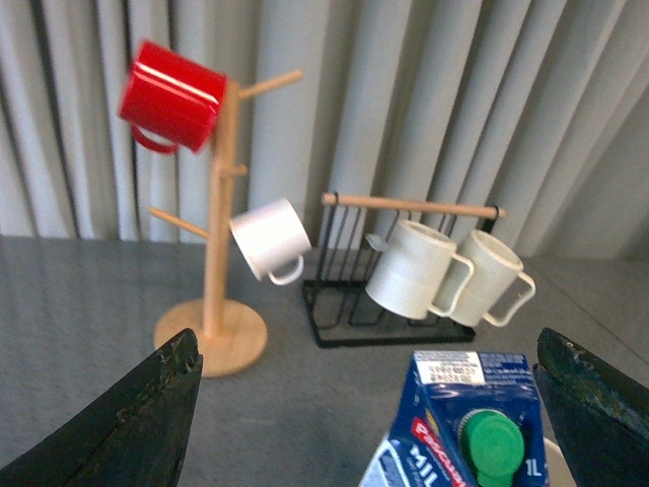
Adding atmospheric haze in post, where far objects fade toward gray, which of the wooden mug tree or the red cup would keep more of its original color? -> the red cup
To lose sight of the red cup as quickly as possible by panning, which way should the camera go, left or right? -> right
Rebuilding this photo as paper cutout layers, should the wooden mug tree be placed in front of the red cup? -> no
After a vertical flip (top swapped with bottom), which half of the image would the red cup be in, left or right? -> left
